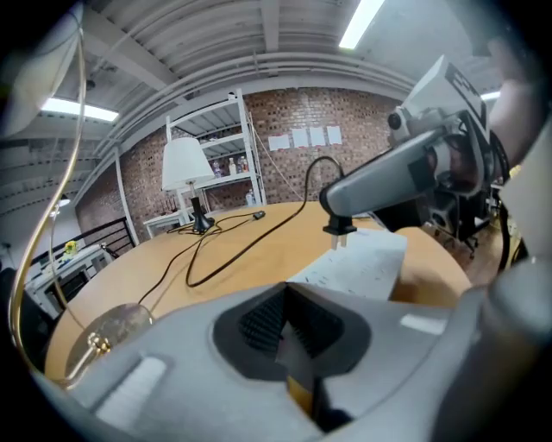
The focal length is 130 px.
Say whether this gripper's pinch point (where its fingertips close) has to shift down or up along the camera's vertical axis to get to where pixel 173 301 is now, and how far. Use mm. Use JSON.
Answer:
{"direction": "down", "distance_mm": 59}

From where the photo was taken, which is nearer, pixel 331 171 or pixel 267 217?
pixel 267 217

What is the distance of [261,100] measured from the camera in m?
1.40

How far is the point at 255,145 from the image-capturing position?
5.135ft

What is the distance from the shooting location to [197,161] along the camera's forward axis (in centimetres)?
37.3

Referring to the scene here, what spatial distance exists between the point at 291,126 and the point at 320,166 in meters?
0.68

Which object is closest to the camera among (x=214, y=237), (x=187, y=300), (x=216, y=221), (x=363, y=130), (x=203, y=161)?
(x=187, y=300)

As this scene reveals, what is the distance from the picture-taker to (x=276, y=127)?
5.017ft

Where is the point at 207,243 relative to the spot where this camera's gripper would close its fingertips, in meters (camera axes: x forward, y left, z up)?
(0.212, 0.202, -0.012)

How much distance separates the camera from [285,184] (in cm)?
176.5

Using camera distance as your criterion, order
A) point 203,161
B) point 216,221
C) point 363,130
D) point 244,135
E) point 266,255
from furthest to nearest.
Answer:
point 363,130 > point 244,135 > point 216,221 > point 203,161 > point 266,255

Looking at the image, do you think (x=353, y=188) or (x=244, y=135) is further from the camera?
(x=244, y=135)

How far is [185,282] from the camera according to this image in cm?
16.9

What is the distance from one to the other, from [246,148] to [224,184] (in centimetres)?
75.0

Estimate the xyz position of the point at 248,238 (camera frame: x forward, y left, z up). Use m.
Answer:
(0.312, 0.075, -0.049)

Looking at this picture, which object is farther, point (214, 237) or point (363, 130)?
point (363, 130)

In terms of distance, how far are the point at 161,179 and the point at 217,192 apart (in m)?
1.00

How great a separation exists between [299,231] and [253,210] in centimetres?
42.0

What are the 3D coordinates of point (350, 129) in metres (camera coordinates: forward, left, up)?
(1.559, -1.059, 1.322)

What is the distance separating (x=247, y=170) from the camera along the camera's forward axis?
1293mm

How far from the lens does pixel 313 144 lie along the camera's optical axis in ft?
5.31

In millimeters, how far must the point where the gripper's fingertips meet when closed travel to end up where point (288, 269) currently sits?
70

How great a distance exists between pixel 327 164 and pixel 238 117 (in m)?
1.33

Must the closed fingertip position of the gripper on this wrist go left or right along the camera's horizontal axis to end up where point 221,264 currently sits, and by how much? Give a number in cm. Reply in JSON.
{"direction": "left", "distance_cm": 11.2}

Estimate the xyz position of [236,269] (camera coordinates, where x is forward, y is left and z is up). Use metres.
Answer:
(0.194, 0.068, -0.082)

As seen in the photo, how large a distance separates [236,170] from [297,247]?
1.50 meters

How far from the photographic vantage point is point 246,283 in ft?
0.53
